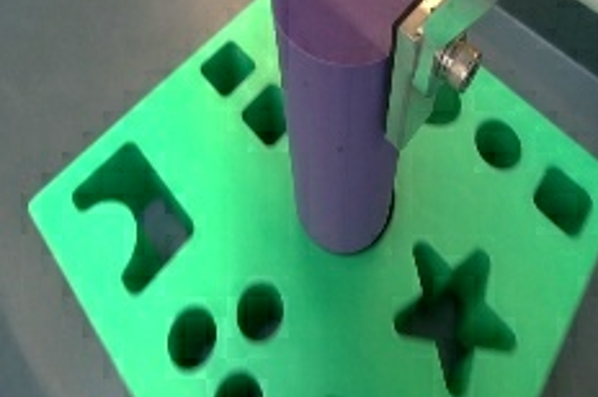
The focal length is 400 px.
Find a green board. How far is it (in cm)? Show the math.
Pixel: (238, 341)
Edge pixels: (73, 164), (550, 366)
Size in pixels = √((550 - 73)² + (366 - 164)²) = 518 px
Physical size ≈ 25.1 cm
Distance from the camera = focal length × physical size / size in pixels = 400 × 25.1 / 518 = 19.4 cm
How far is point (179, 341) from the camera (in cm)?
19.3
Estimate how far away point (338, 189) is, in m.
0.153
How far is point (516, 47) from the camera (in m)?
0.329
